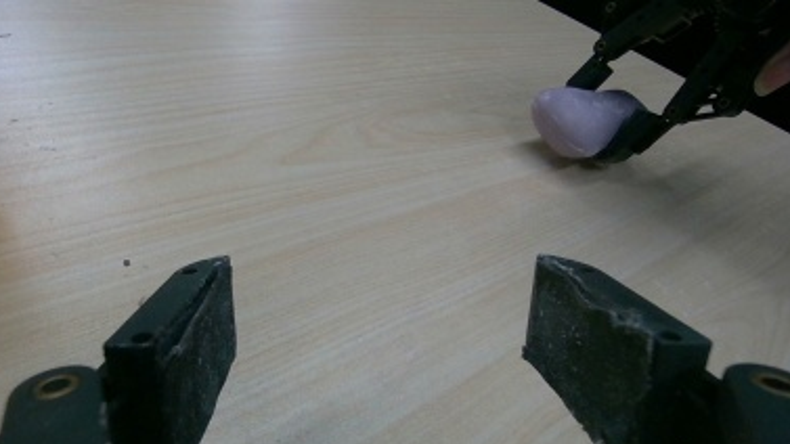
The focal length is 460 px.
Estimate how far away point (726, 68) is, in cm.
24.1
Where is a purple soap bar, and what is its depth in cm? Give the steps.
Location: (581, 116)
Edge pixels: (535, 123), (621, 123)
Size in the image = 621 - 535 = 86 px
Actual size ~ 5.0 cm
Distance = focal length * actual size / size in the image = 460 * 5.0 / 86 = 26.7 cm
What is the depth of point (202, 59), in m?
0.287
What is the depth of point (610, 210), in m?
0.276
